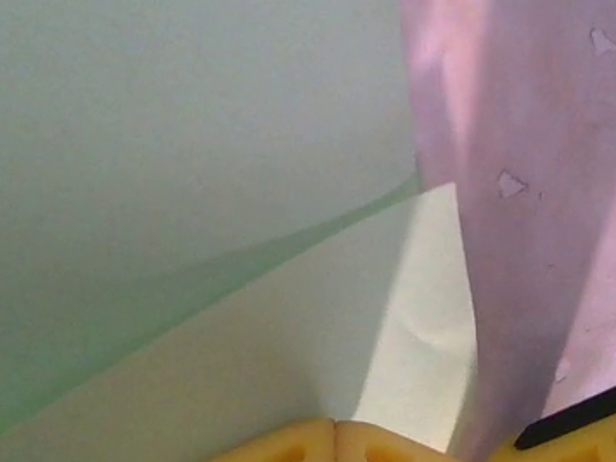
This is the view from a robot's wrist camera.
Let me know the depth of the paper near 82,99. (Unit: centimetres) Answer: 7 centimetres
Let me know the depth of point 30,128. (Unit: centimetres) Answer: 6 centimetres
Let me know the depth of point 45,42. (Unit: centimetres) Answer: 6 centimetres
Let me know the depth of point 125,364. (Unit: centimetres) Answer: 8 centimetres
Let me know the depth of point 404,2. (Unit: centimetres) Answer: 10 centimetres
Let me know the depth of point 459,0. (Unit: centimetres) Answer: 11 centimetres
